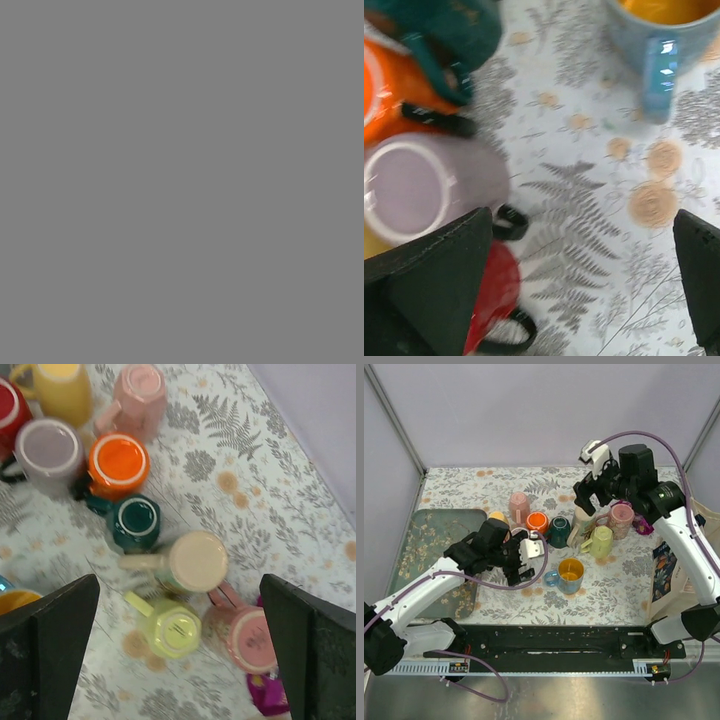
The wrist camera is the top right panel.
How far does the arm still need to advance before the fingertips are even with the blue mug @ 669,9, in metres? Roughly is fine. roughly 0.20 m
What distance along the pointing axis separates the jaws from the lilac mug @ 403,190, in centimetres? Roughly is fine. roughly 6 cm
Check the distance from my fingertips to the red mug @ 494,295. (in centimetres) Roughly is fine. roughly 15 cm
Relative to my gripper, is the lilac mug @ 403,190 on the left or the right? left
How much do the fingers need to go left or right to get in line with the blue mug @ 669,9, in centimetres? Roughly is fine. 7 cm to the right
